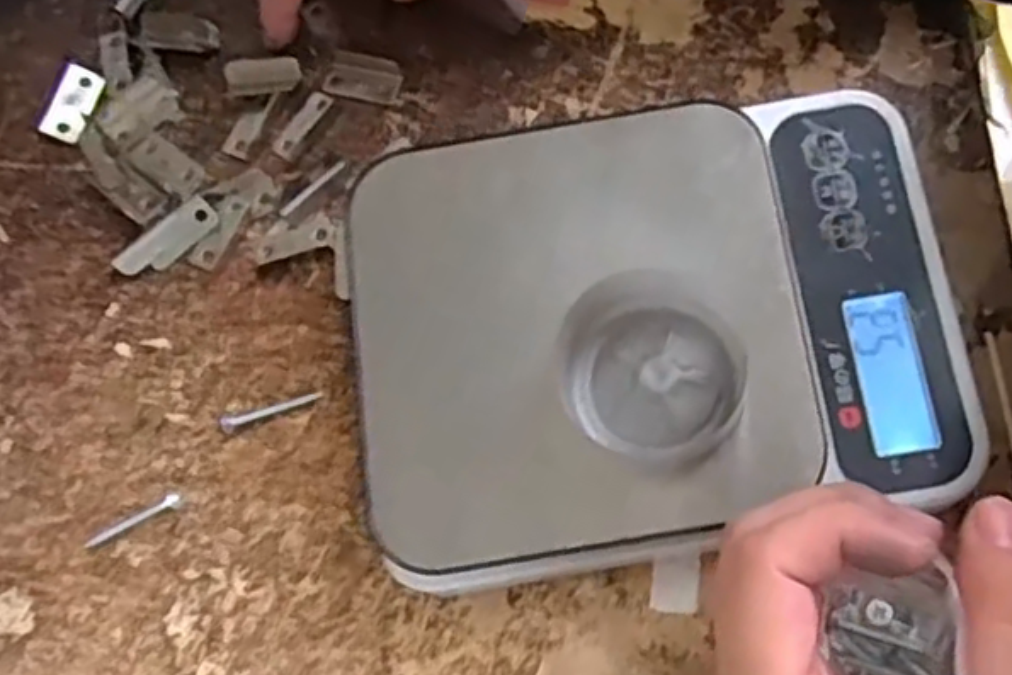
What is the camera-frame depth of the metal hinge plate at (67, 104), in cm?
37.7
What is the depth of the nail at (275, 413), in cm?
34.2
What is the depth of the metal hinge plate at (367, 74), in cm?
37.7
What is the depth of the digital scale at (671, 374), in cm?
32.4
